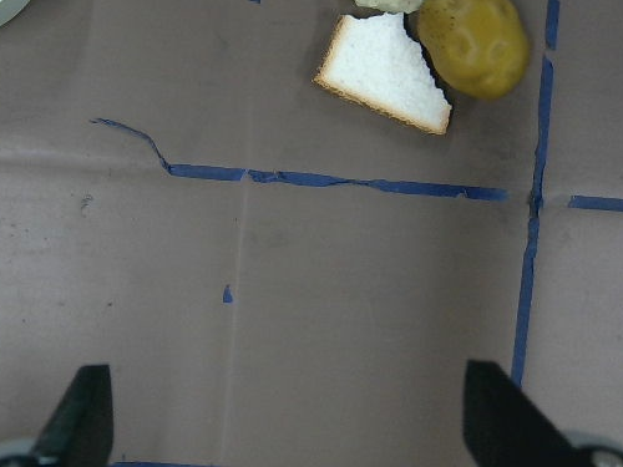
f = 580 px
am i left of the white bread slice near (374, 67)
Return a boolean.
True
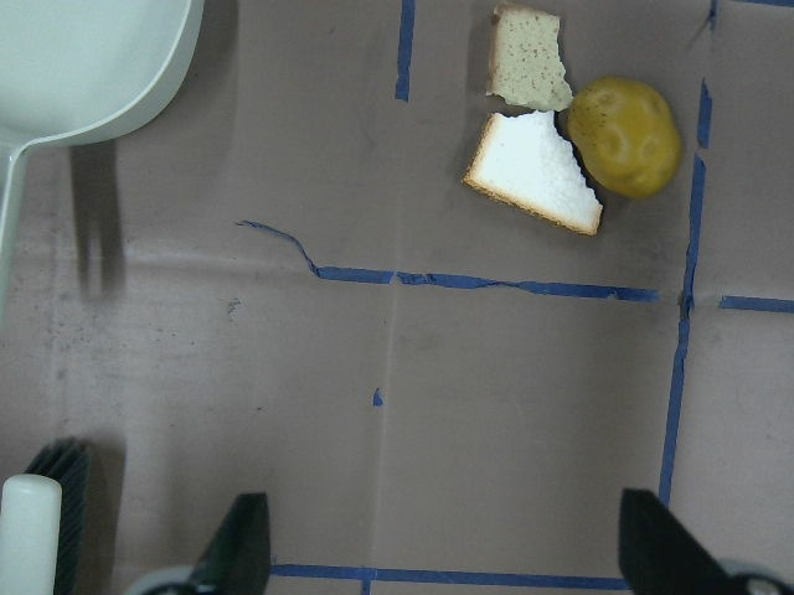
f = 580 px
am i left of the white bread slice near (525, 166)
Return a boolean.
True
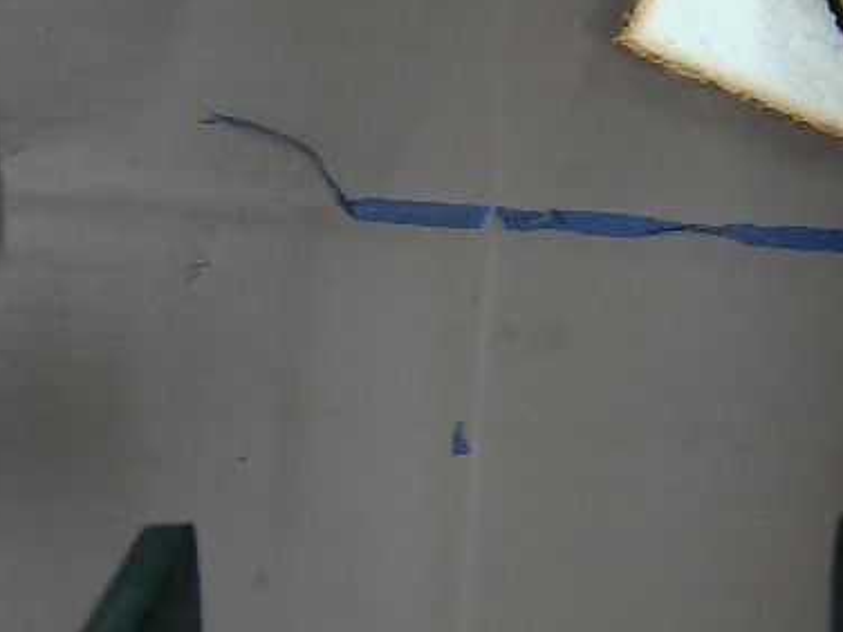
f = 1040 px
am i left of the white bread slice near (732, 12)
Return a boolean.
True
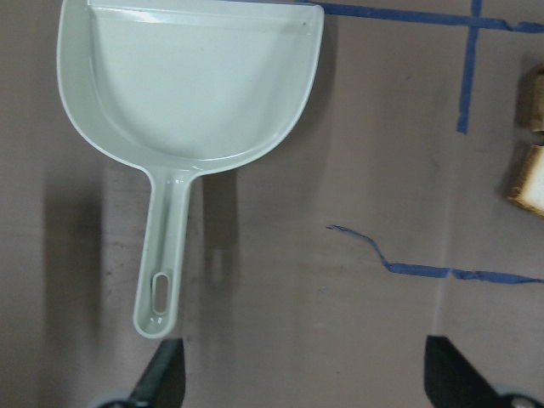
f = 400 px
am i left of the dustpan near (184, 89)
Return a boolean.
False
